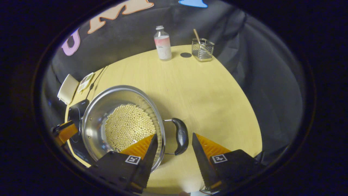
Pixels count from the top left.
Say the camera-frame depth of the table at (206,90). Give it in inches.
11 inches
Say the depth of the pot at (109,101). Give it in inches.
9 inches
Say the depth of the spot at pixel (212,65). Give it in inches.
14 inches
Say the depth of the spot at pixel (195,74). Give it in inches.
12 inches
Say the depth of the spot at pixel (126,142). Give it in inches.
8 inches
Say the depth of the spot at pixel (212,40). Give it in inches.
17 inches
